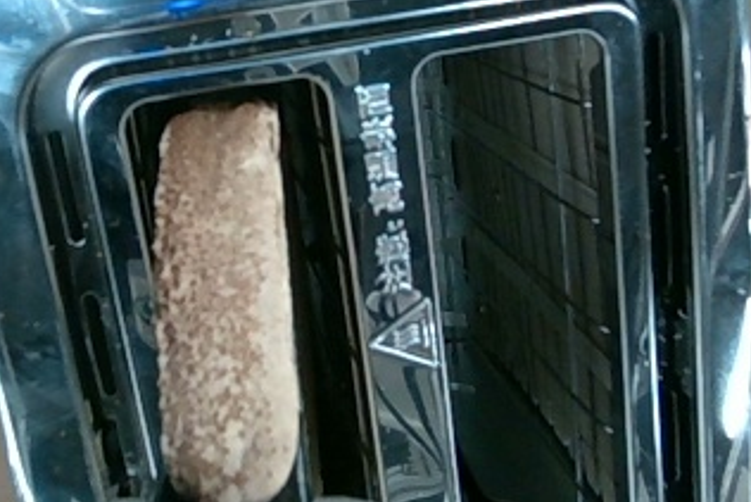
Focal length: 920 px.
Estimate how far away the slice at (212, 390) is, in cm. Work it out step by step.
Actual size ≈ 1.9 cm
Edges: (161, 394), (298, 384)
Size in pixels = √((298 − 161)² + (394 − 384)²) = 137 px
Distance = focal length × actual size ÷ size in pixels = 920 × 1.9 ÷ 137 = 12.8 cm
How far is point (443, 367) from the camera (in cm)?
17.8
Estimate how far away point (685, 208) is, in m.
0.17
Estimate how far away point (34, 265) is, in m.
0.16
